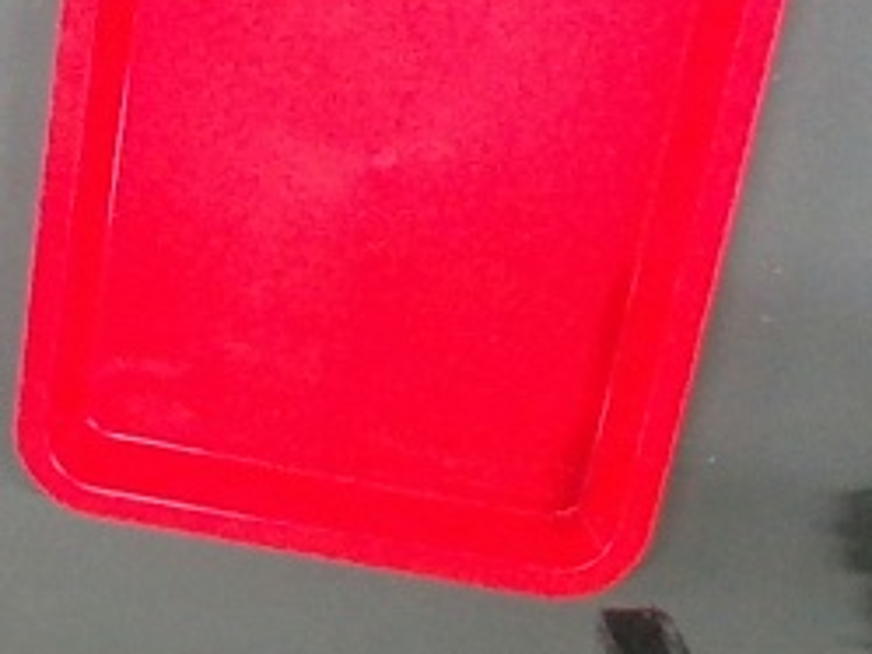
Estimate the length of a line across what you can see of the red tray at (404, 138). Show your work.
Actual size ≈ 26.8 cm
Edge pixels: (53, 90), (741, 199)
Size in pixels = sqrt((741 - 53)^2 + (199 - 90)^2) = 697 px
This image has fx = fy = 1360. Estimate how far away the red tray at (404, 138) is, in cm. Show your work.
Depth = focal length * actual size / size in pixels = 1360 * 26.8 / 697 = 52.3 cm
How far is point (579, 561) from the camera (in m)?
0.563
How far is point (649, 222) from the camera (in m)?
0.547
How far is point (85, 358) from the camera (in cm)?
57.7
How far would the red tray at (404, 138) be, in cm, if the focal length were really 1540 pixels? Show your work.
Depth = focal length * actual size / size in pixels = 1540 * 26.8 / 697 = 59.2 cm
